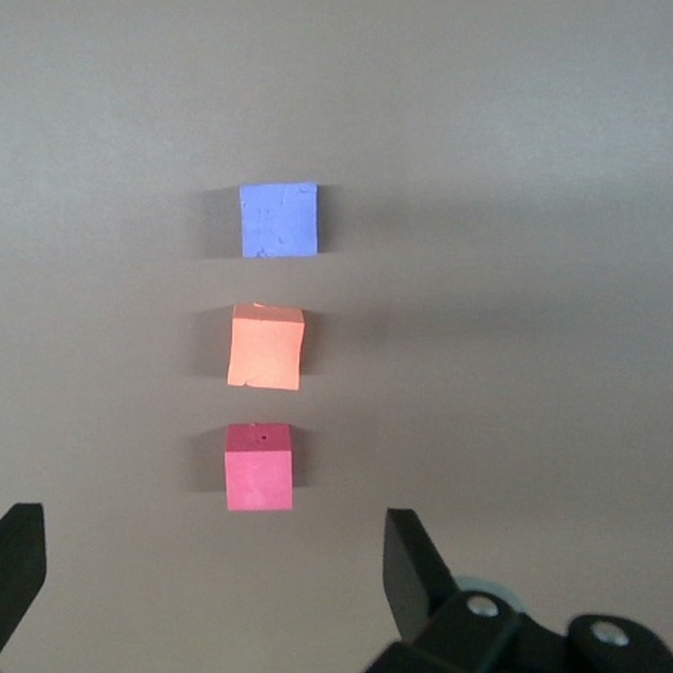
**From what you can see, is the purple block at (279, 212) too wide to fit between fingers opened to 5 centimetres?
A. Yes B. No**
A.

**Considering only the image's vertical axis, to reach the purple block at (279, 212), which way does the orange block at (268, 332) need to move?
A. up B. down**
A.

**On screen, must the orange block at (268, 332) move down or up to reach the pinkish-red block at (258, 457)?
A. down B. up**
A.

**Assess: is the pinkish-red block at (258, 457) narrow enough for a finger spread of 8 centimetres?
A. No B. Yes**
B.

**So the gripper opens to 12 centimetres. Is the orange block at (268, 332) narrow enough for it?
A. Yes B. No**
A.

